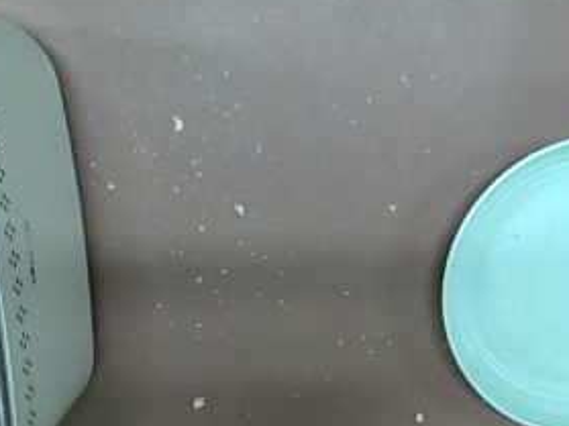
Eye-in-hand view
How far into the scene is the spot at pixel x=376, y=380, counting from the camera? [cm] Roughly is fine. 53 centimetres, roughly.
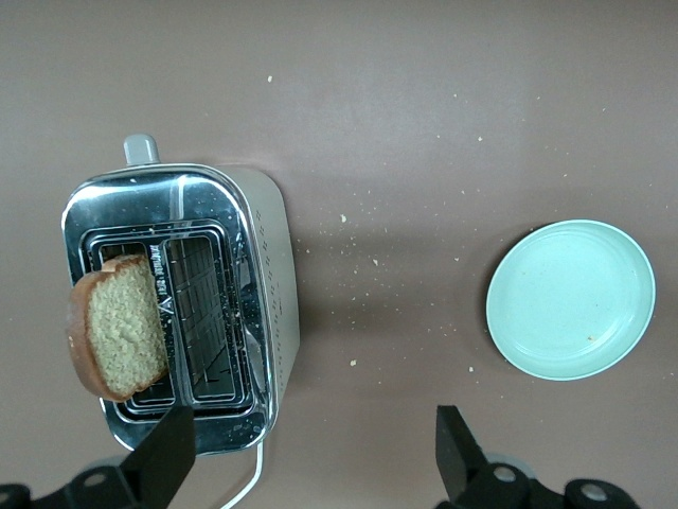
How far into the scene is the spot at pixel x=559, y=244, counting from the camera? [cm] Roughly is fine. 49 centimetres, roughly.
